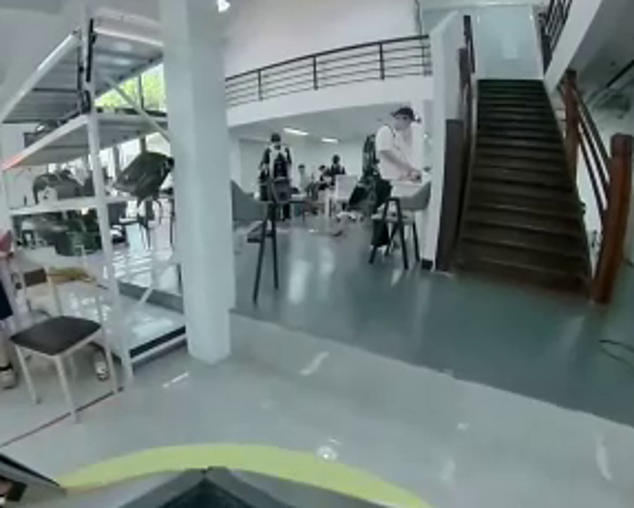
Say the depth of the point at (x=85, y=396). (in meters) It's about 1.334 meters away.
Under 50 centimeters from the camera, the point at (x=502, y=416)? No
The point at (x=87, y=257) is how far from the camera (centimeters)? The point at (x=87, y=257) sits about 182.2 centimeters away.
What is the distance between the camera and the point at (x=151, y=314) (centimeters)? The point at (x=151, y=314) sits about 207.2 centimeters away.
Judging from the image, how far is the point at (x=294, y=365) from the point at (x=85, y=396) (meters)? My estimate is 1.158 meters.
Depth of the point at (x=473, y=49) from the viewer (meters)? Its depth is about 5.542 meters.
